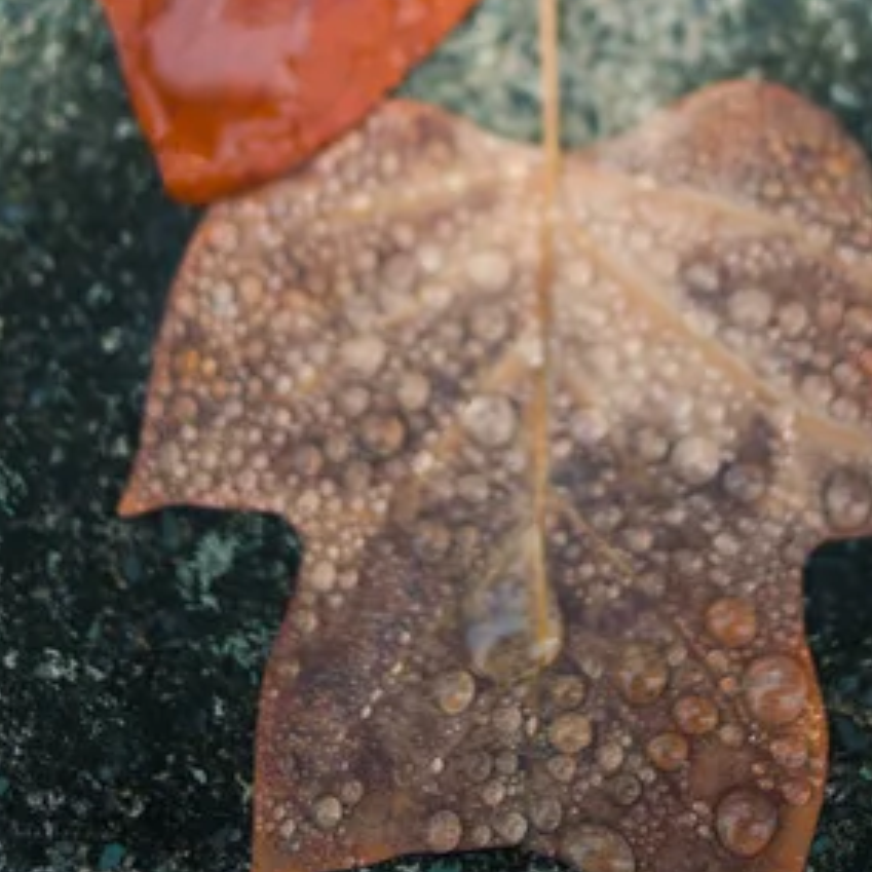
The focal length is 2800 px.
width check, the water droplet at (513, 611) vs 3 cm: is it wider
(Y/N)
N.
Let me know the length of the water droplet at (513, 611).
2.3 cm.
How far off is the dried leaf fragment at (593, 528) from whoever took this picture?
41.8 cm.
What's the camera's distance to the water droplet at (513, 611)?
41.8 cm.
Distance from the dried leaf fragment at (593, 528) to the water droplet at (513, 611)?
1.7 cm.
